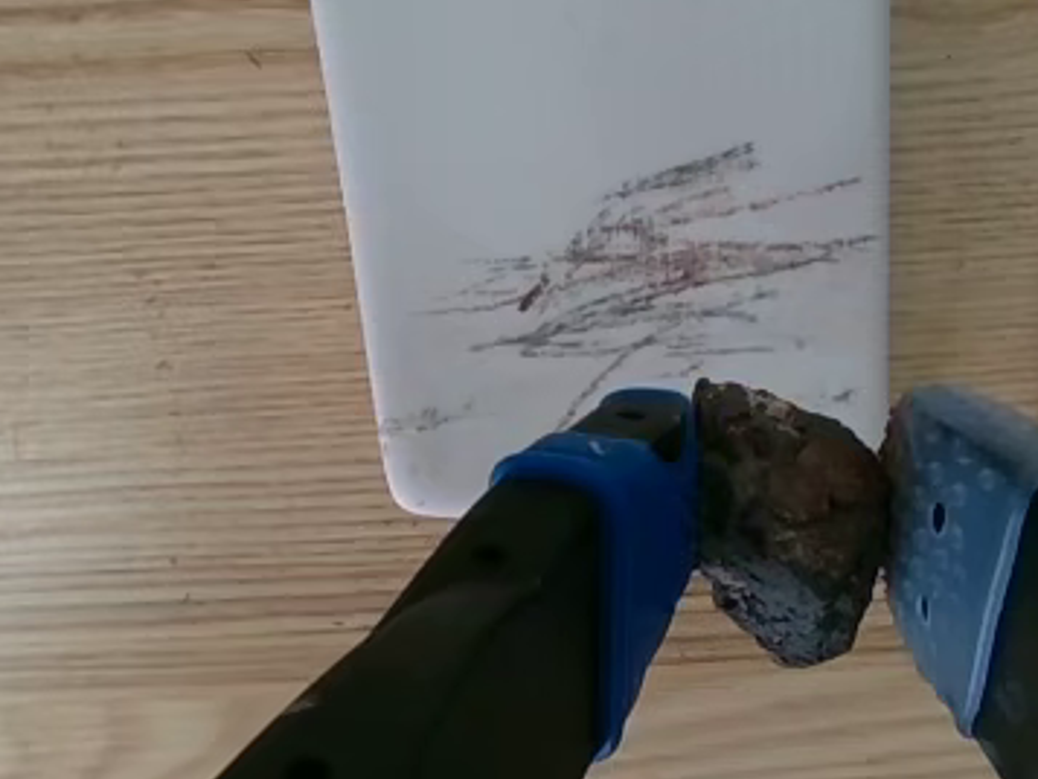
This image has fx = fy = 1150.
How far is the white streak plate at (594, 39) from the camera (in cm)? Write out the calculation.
Physical span ≈ 5.9 cm
Opposite edges: (332, 117), (888, 117)
Span in pixels = 888 - 332 = 556 px
Depth = focal length * physical span / span in pixels = 1150 * 5.9 / 556 = 12.2 cm
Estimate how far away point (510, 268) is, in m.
0.13
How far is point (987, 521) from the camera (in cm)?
11.4
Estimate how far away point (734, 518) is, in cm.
13.1
